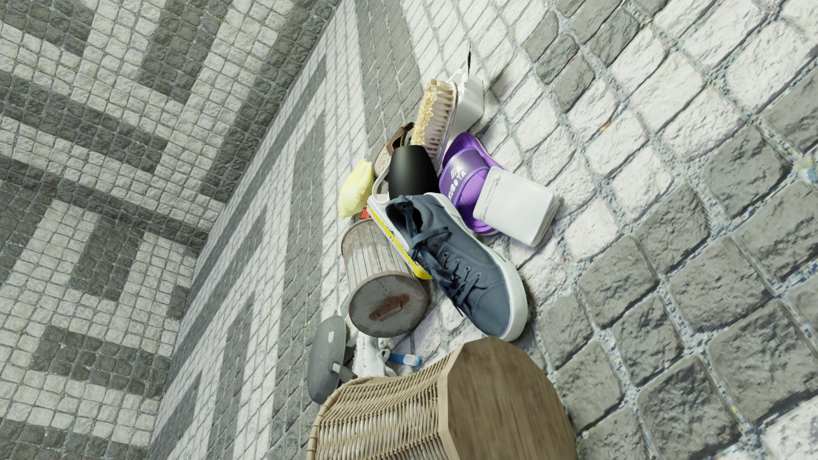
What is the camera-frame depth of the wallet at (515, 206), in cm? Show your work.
Opposite edges: (481, 189), (551, 222)
Physical size across the line of sight ~ 10.7 cm
Apparent size = sqrt((551 - 481)**2 + (222 - 189)**2) = 77 px
Focal length ~ 590 px
Distance = focal length * physical size / apparent size = 590 * 10.7 / 77 = 82.0 cm
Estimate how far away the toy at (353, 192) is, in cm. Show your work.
Opposite edges: (369, 161), (342, 219)
Physical size across the line of sight ~ 15.3 cm
Apparent size = sqrt((369 - 342)**2 + (219 - 161)**2) = 64 px
Distance = focal length * physical size / apparent size = 590 * 15.3 / 64 = 141.0 cm
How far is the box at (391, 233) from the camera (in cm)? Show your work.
Opposite edges: (369, 196), (423, 280)
Physical size across the line of sight ~ 17.0 cm
Apparent size = sqrt((423 - 369)**2 + (280 - 196)**2) = 100 px
Distance = focal length * physical size / apparent size = 590 * 17.0 / 100 = 100.3 cm
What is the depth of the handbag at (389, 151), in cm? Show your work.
Opposite edges: (413, 122), (373, 171)
Physical size across the line of sight ~ 13.6 cm
Apparent size = sqrt((413 - 373)**2 + (171 - 122)**2) = 63 px
Distance = focal length * physical size / apparent size = 590 * 13.6 / 63 = 127.4 cm
